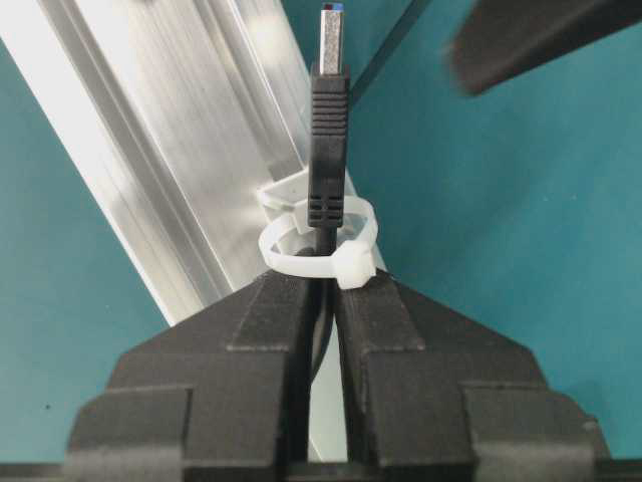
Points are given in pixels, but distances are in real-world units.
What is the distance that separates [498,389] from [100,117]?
0.374 ft

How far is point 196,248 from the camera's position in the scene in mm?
168

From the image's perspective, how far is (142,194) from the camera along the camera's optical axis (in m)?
0.159

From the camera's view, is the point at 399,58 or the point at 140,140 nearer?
the point at 140,140

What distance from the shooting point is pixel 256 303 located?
110 mm

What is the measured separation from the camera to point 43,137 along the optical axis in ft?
0.574

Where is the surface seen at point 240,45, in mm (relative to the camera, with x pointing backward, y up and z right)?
(-157, 49, -19)

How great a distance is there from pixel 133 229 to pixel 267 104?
0.148 ft

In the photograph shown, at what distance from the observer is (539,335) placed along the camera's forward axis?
244mm

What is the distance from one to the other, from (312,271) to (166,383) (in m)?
0.056

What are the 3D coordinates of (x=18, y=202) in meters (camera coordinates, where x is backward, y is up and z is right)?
(-0.179, 0.013, -0.082)

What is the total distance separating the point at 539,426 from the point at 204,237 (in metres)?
0.112

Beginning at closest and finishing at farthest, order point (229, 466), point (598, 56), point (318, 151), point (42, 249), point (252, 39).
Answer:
point (229, 466), point (318, 151), point (252, 39), point (42, 249), point (598, 56)

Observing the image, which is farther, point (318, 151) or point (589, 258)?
point (589, 258)

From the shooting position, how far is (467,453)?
6.7cm

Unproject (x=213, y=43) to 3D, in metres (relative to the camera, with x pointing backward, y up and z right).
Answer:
(-0.154, 0.049, -0.025)

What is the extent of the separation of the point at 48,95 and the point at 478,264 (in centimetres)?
14.7

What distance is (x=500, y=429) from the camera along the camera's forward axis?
0.070 meters

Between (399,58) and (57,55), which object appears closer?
(57,55)

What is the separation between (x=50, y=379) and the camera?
199 mm

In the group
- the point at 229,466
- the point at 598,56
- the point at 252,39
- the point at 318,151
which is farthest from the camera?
the point at 598,56

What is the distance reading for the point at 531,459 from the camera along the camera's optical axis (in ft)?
0.221
